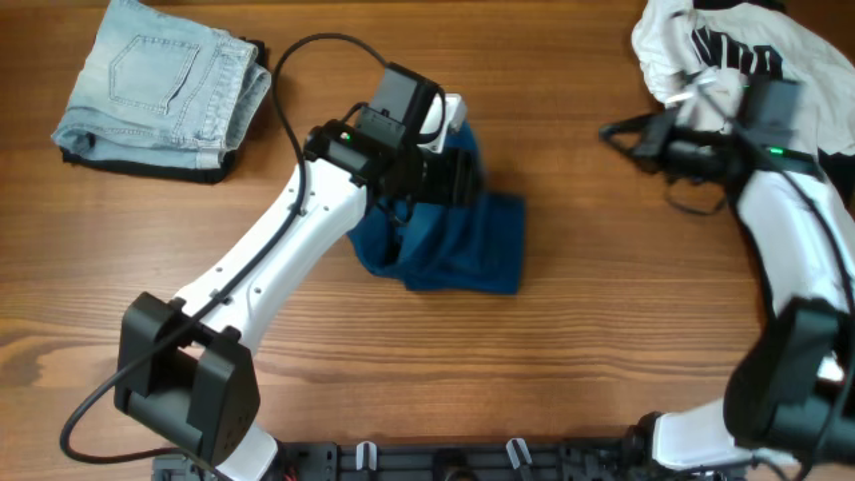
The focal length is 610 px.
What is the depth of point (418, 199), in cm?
71.0
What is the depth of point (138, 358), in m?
0.433
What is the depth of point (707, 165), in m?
0.697
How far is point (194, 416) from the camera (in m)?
0.435
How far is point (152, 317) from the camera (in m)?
0.423
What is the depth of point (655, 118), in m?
0.742
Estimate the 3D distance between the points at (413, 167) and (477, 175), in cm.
12.1
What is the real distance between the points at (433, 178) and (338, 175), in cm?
18.2
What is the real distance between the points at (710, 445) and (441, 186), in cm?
37.4
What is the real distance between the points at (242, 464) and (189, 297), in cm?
25.8
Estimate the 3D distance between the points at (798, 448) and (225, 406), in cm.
42.7
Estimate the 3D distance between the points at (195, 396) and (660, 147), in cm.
56.2
